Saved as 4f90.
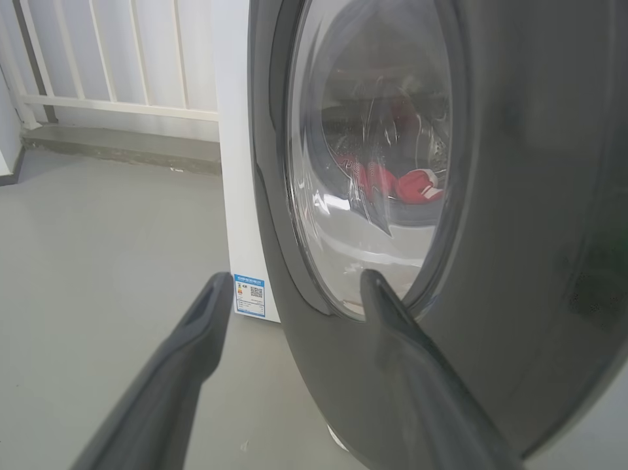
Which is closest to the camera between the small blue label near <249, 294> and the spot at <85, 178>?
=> the small blue label near <249, 294>
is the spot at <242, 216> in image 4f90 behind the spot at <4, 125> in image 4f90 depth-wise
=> no
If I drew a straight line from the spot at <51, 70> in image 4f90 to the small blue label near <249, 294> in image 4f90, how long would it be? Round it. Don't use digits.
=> one hundred sixty-four centimetres
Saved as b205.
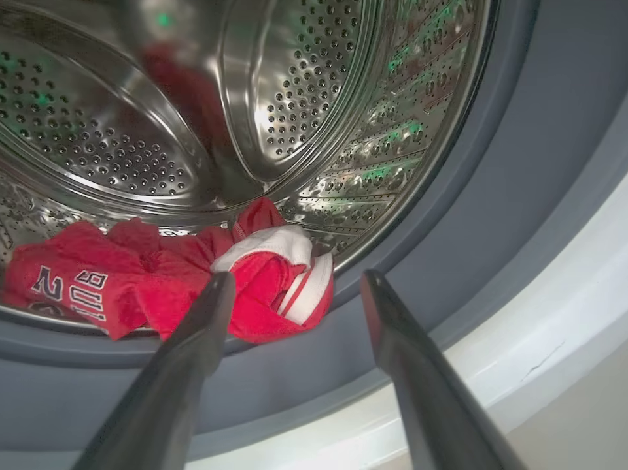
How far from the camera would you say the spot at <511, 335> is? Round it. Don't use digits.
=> seventeen centimetres
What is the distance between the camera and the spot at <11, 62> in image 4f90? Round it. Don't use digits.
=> one hundred forty-one centimetres
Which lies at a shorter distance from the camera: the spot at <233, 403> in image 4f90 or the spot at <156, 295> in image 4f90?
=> the spot at <233, 403> in image 4f90
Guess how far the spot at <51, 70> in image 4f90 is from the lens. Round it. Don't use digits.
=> one hundred forty-four centimetres
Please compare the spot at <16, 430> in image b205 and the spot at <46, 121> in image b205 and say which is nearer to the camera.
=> the spot at <16, 430> in image b205
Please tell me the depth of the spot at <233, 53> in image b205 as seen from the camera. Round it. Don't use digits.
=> thirty-five centimetres
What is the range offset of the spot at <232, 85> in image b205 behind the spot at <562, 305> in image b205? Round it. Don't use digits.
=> twenty centimetres
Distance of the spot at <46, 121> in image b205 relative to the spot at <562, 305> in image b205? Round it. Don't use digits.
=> forty-six centimetres
